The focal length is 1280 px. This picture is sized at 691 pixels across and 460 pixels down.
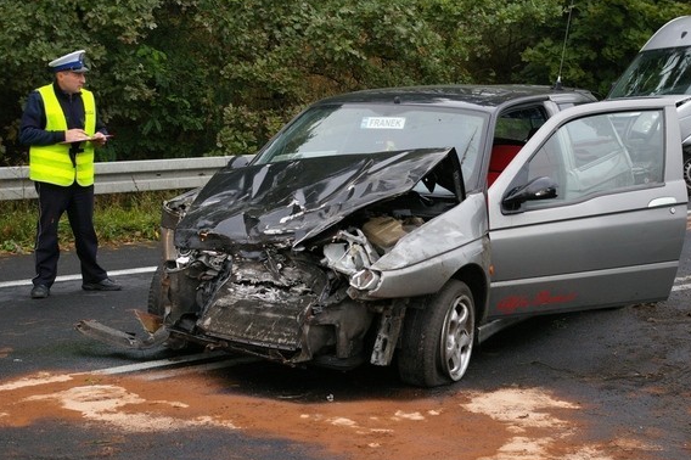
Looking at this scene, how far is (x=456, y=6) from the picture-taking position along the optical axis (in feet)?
58.0

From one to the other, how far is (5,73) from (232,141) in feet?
9.55

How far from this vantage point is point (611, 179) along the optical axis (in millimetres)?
8484

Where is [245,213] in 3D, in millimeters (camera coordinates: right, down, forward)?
(-570, -93, 7271)

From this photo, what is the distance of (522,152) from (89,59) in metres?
7.76

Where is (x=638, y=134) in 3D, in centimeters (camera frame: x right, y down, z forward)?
(201, -66, 879)

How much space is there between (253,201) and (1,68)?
7.88 metres

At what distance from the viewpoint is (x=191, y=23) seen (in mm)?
16245

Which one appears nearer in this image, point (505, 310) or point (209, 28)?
point (505, 310)

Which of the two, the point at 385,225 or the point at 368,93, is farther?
the point at 368,93

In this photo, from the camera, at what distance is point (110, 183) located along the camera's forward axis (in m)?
13.5

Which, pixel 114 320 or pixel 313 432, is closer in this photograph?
pixel 313 432

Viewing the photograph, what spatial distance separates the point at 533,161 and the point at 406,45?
8.93 meters

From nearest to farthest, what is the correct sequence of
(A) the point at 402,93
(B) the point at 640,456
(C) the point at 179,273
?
(B) the point at 640,456 → (C) the point at 179,273 → (A) the point at 402,93

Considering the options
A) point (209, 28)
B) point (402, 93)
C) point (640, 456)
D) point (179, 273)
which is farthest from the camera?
point (209, 28)

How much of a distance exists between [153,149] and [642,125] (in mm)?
8513

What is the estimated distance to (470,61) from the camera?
21.2 metres

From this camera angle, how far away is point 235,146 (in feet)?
52.1

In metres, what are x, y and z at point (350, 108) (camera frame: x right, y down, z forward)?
(0.04, -0.81, 8.60)

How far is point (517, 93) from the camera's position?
8.67 meters

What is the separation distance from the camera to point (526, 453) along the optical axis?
612cm

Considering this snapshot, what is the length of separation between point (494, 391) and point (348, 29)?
31.5ft

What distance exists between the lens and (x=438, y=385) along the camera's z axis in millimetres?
7263
